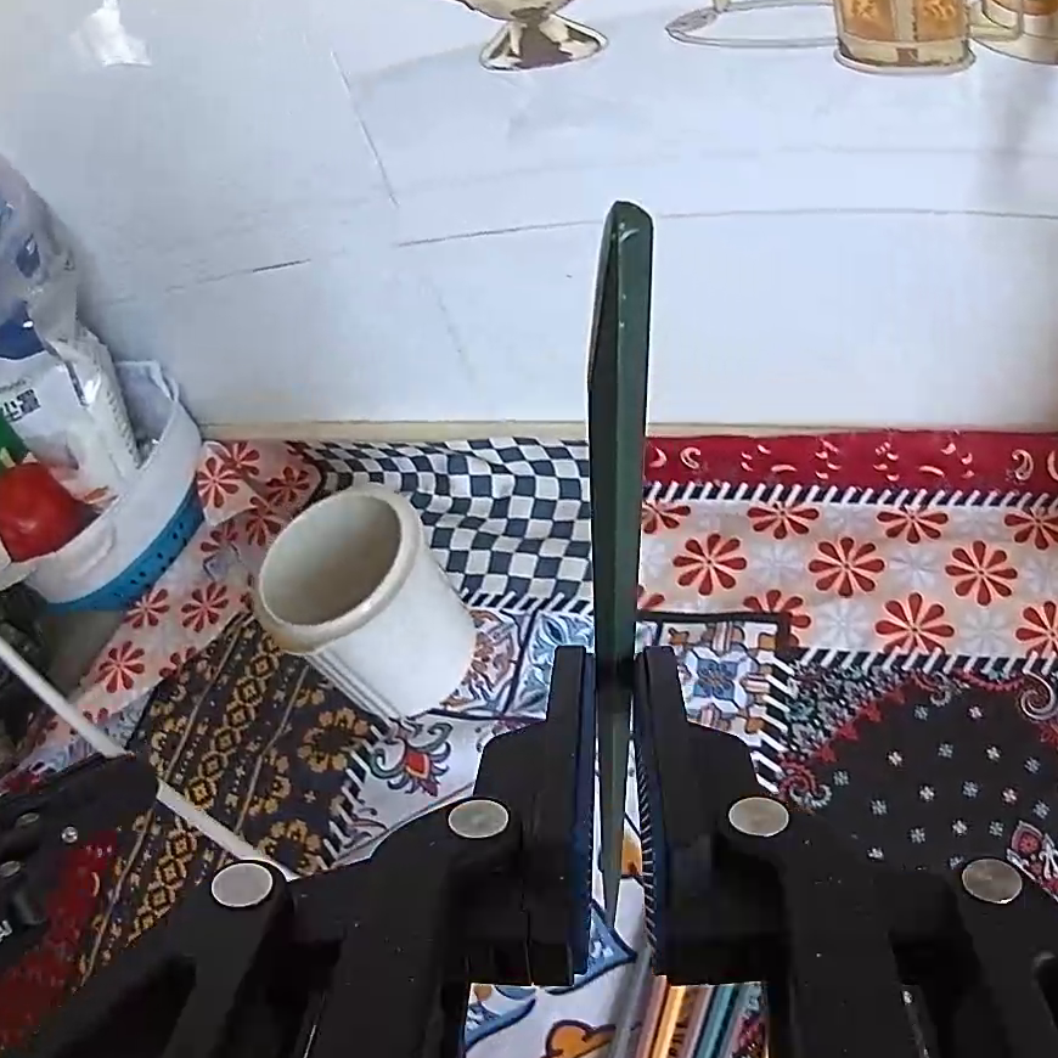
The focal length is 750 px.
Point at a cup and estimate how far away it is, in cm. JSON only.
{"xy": [389, 651], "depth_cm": 33.5}
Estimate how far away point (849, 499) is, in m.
0.403
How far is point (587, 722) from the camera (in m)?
0.102
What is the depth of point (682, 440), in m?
0.401
